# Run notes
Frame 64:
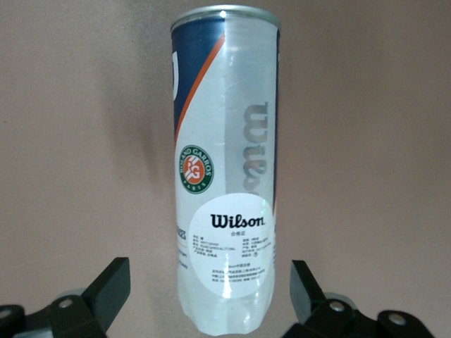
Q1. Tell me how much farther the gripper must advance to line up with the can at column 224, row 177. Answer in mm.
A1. 6 mm

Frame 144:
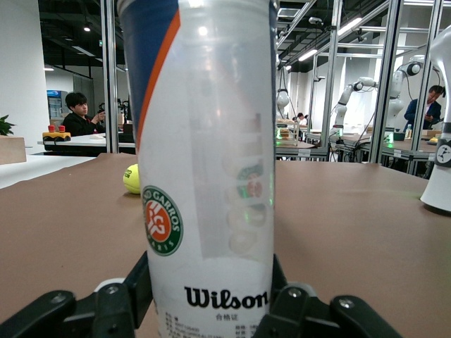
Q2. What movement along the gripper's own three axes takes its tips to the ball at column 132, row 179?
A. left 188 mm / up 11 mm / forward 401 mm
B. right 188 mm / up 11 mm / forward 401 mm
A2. A

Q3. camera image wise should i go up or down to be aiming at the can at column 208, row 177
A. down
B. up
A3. B

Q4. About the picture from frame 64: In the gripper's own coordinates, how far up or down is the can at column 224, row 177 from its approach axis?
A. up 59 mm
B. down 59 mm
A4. A

